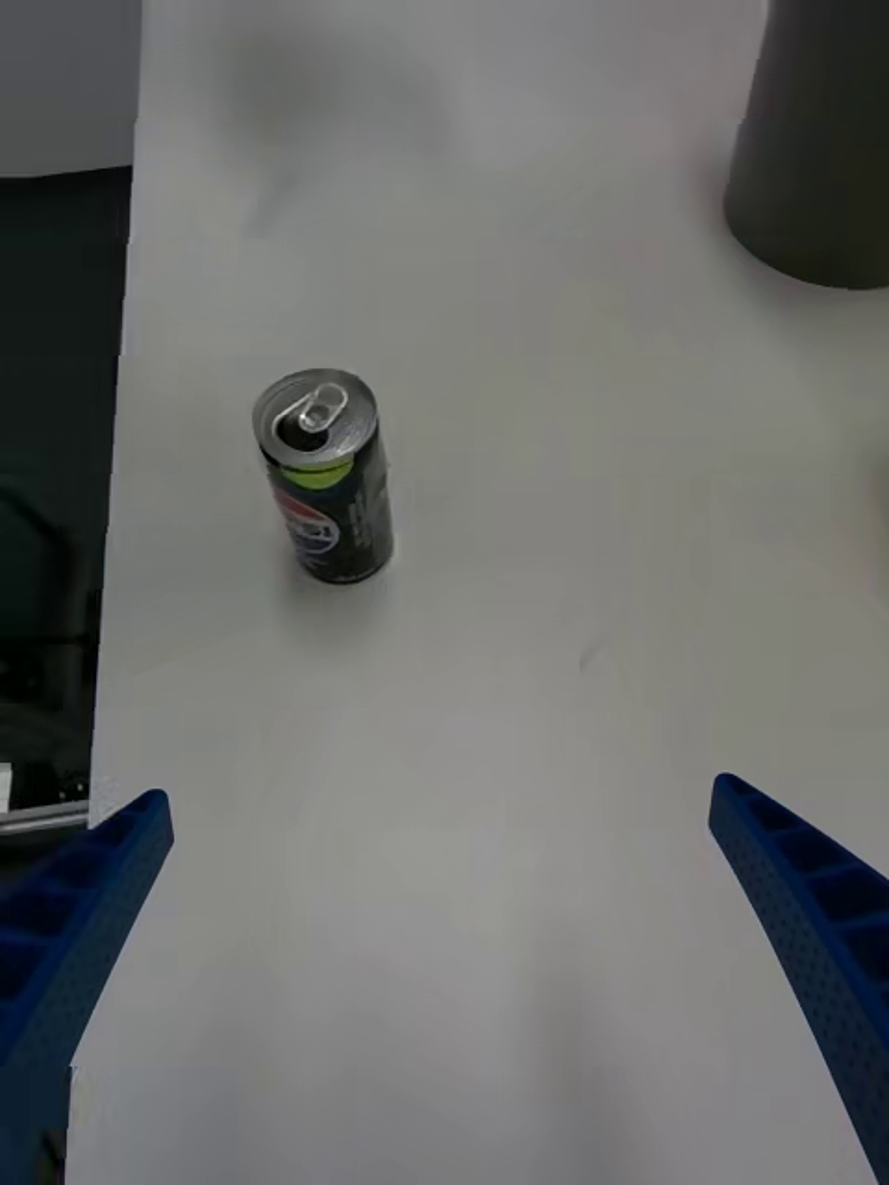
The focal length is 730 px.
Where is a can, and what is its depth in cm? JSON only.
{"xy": [323, 450], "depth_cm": 29.1}
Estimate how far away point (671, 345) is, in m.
0.458
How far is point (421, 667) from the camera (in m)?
0.353
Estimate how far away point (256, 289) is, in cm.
48.0
